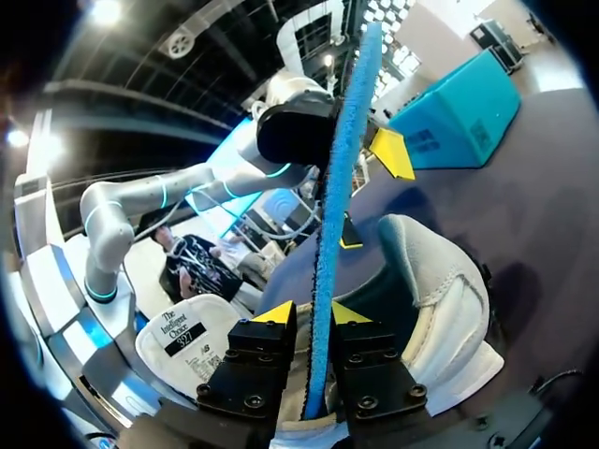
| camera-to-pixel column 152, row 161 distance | 3.8 metres. |
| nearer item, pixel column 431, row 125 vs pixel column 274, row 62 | Pixel column 431, row 125. |
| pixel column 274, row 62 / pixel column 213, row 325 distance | 6.7 metres. |
